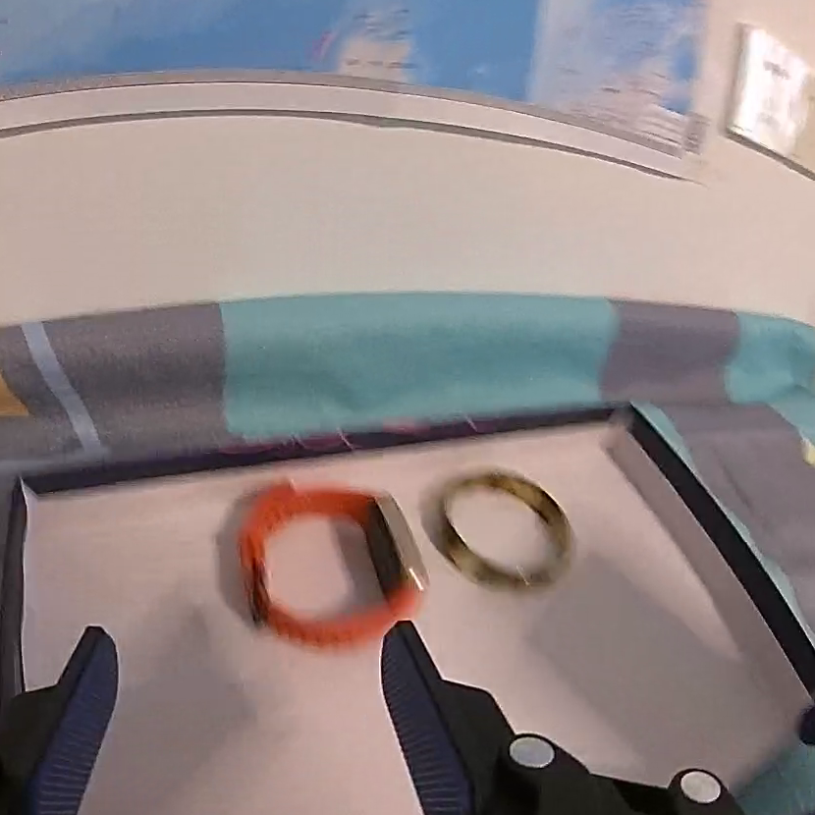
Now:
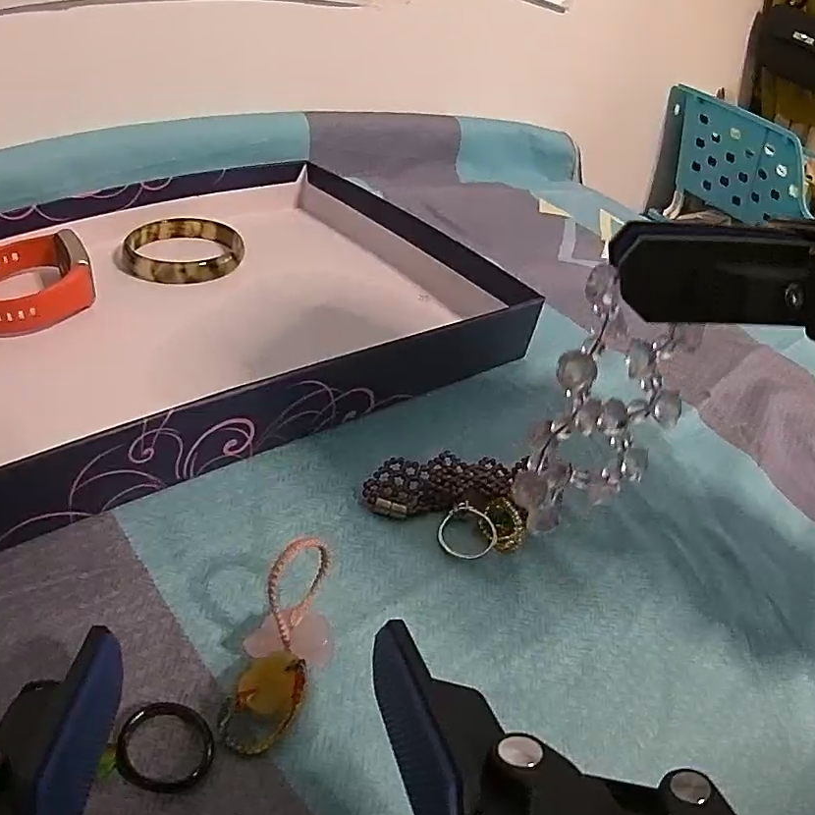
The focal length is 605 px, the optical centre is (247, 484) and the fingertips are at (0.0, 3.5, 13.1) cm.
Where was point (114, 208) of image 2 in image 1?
[425, 440]
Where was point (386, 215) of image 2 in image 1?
[705, 512]
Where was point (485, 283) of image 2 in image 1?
[791, 652]
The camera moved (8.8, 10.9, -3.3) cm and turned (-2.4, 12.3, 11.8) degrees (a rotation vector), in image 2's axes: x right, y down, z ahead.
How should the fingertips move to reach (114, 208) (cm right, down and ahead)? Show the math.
In image 1: (425, 440)
Lens distortion: too large to triangulate
Estimated depth ≈ 29.5 cm
Right of the camera ≈ -7.1 cm
Down from the camera ≈ -14.8 cm
Offset = (right, down, depth) − fingertips = (-7.1, -14.8, 29.5) − (0.0, 3.5, 13.1) = (-7.1, -18.3, 16.4) cm
Between the fingers? no
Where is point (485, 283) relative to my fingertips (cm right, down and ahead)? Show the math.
In image 1: (791, 652)
Lens distortion: too large to triangulate
Estimated depth ≈ 25.4 cm
Right of the camera ≈ 11.0 cm
Down from the camera ≈ -9.3 cm
Offset = (right, down, depth) − fingertips = (11.0, -9.3, 25.4) − (0.0, 3.5, 13.1) = (11.0, -12.8, 12.3) cm
Between the fingers? no
